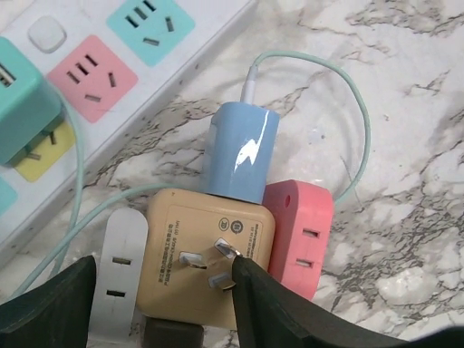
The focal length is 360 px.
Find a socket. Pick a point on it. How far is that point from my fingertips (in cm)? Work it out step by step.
Where the fingertips would meet: pixel (166, 267), depth ≈ 14.9 cm
Socket: pixel (93, 77), depth ≈ 17.8 cm
Forward = object depth - fingertip depth = 17.8 - 14.9 = 2.9 cm
Right of the fingertips ≈ -3.8 cm
Down from the fingertips ≈ -9.2 cm
Total distance = √(forward² + right² + down²) = √(2.9² + (-3.8)² + (-9.2)²) = 10.4 cm
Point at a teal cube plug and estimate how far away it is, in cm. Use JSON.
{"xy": [3, 100], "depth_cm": 13.1}
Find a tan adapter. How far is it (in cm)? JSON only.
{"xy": [202, 264], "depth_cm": 15.1}
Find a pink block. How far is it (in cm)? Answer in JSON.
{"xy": [299, 231], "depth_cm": 14.7}
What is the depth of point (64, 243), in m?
0.199
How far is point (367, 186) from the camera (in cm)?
22.2
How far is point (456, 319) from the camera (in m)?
0.226
